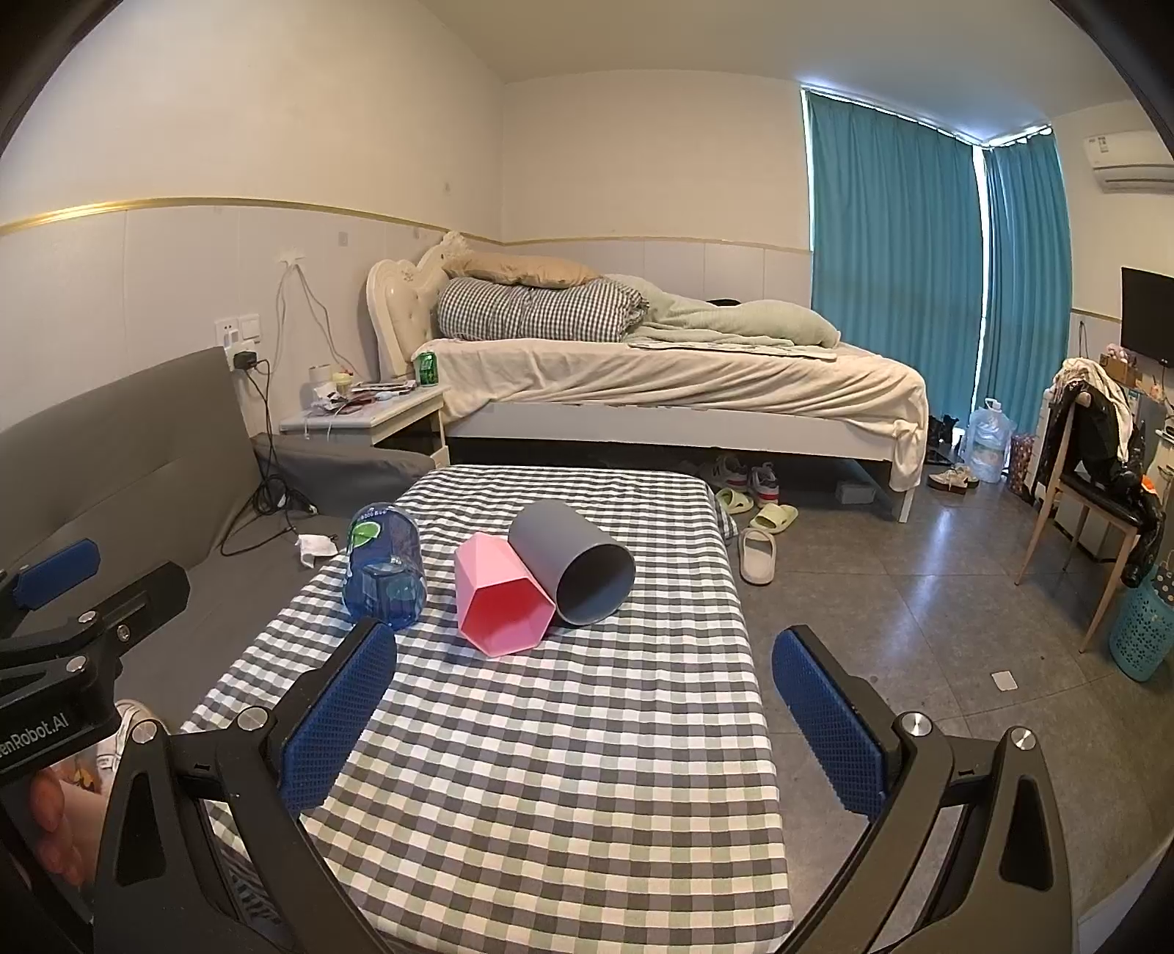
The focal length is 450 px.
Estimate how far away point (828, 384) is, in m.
1.376
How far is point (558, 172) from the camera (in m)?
2.506
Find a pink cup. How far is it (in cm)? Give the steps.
Pixel: (503, 607)
Endpoints: (457, 624), (529, 571)
Size in the image = sqrt((529 - 457)^2 + (624 - 571)^2) = 89 px
Physical size ≈ 6.3 cm
Distance = focal length * physical size / size in the image = 450 * 6.3 / 89 = 31.9 cm
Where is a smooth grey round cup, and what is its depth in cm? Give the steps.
Pixel: (577, 588)
Endpoints: (537, 501), (613, 611)
Size in the image = sqrt((613 - 537)^2 + (611 - 501)^2) = 134 px
Physical size ≈ 11.3 cm
Distance = focal length * physical size / size in the image = 450 * 11.3 / 134 = 37.9 cm
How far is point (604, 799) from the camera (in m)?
0.203
